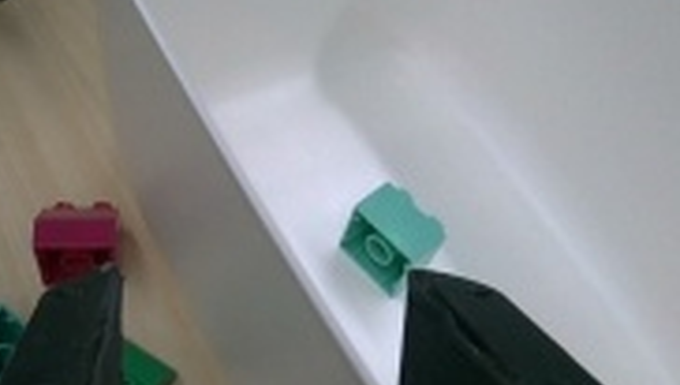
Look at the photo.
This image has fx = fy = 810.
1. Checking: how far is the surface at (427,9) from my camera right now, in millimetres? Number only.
390
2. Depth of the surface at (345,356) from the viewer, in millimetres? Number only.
160
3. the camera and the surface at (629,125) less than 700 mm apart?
Yep
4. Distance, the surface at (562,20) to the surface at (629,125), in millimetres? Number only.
48
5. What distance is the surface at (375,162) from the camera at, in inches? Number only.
14.7
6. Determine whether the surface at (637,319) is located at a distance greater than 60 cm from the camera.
Nope
